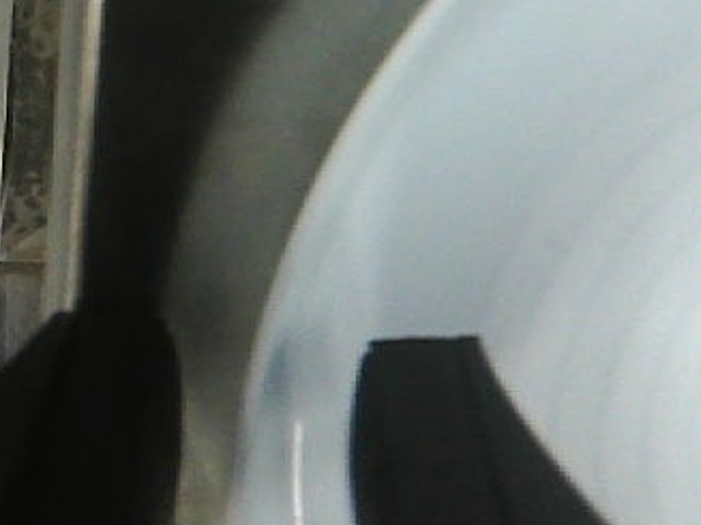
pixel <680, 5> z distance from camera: 13.7 centimeters
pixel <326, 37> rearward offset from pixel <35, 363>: 2.3 centimeters
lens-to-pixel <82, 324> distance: 10.7 centimeters
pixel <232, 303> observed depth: 12.7 centimeters
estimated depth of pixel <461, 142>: 13.2 centimeters
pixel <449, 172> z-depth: 13.2 centimeters
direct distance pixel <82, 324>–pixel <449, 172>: 5.0 centimeters
